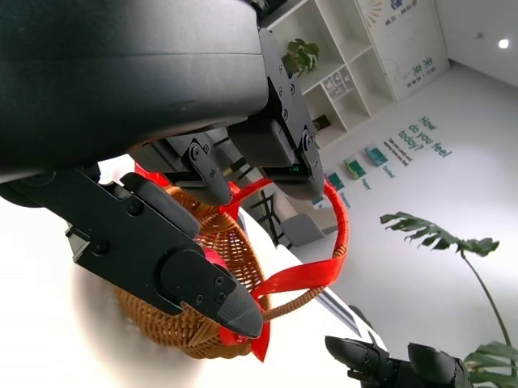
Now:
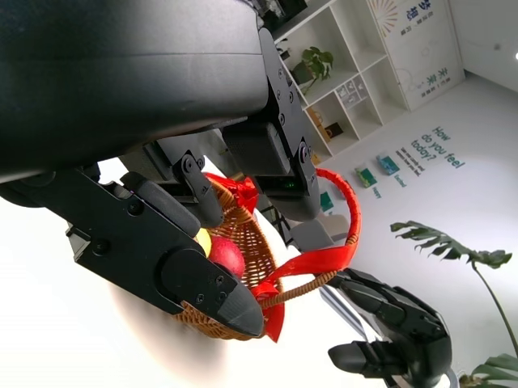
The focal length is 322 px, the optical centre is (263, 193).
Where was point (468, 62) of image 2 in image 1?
[452, 51]
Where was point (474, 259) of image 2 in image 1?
[463, 248]
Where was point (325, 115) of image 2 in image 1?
[312, 108]
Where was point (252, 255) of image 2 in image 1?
[238, 263]
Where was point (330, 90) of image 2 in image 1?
[317, 83]
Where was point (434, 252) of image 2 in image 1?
[423, 243]
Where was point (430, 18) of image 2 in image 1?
[414, 7]
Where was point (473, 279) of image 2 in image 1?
[461, 267]
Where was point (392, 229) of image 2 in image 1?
[382, 221]
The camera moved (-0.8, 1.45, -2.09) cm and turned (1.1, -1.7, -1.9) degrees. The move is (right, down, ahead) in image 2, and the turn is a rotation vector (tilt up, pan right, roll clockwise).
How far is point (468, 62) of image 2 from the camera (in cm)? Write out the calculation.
In image 1: (452, 51)
Lens distortion: small
Without the rotation = (452, 51) rotated by (-1.1, 1.7, 1.9) degrees = (468, 62)
Shift in x = 468 - 468 = 0 px, too small to triangulate
Depth ≈ 365.6 cm
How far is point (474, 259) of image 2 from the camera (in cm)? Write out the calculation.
In image 1: (463, 248)
Lens distortion: small
Without the rotation = (463, 248) rotated by (-1.1, 1.7, 1.9) degrees = (475, 262)
Shift in y = 262 - 259 = 3 px, too small to triangulate
Depth ≈ 169.7 cm
